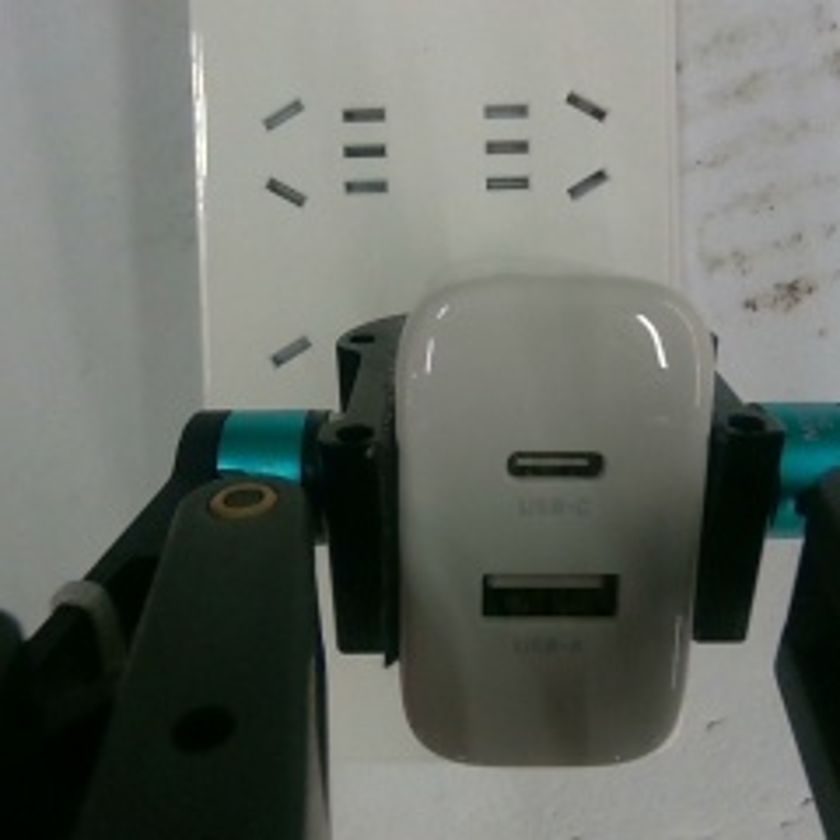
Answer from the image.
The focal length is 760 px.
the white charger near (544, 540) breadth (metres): 0.03
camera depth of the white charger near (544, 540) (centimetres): 9
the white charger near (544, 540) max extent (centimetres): 6
